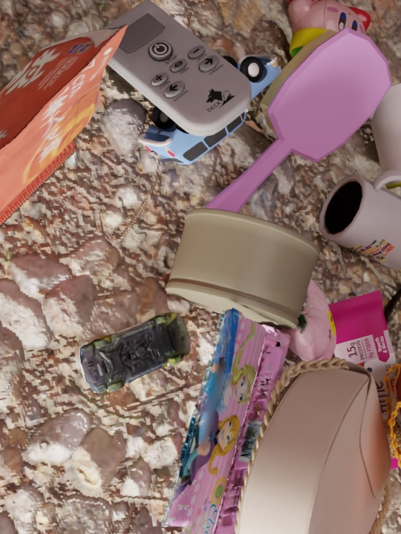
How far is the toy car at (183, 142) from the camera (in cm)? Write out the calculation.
Opposite edges: (150, 151), (277, 59)
Real size: about 15.0 cm
Size in pixels = sqrt((277 - 150)^2 + (151 - 59)^2) = 157 px
Focal length: about 680 px
Distance = focal length * real size / size in pixels = 680 * 15.0 / 157 = 65.0 cm
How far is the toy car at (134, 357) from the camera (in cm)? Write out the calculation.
Opposite edges: (83, 374), (188, 331)
Real size: about 10.3 cm
Size in pixels = sqrt((188 - 83)^2 + (374 - 331)^2) = 113 px
Distance = focal length * real size / size in pixels = 680 * 10.3 / 113 = 62.0 cm
